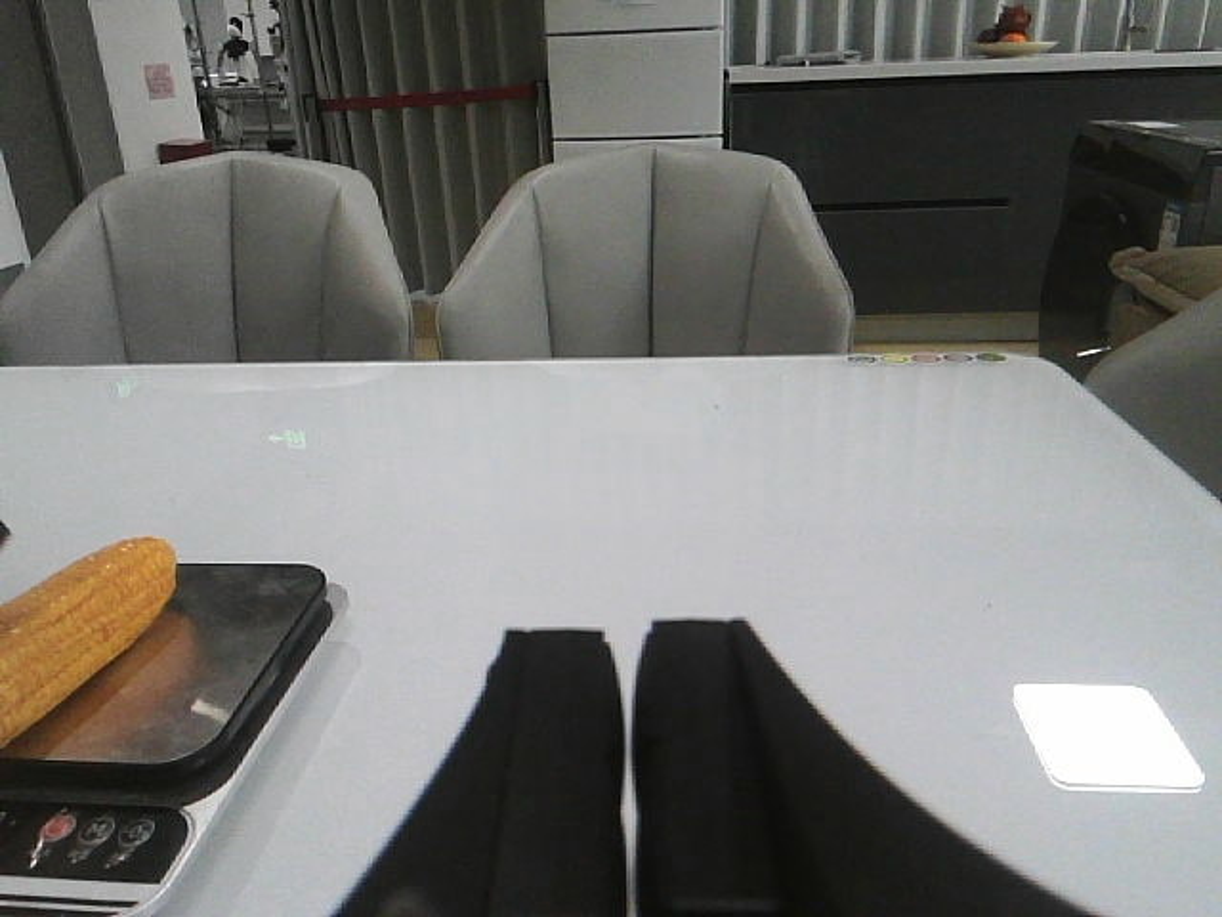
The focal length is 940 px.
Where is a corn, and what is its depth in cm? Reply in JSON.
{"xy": [77, 627], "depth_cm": 37.5}
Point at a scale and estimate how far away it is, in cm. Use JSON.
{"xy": [193, 690], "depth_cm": 37.9}
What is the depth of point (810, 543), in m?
0.55
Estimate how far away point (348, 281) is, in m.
1.12
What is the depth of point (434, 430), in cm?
73.9
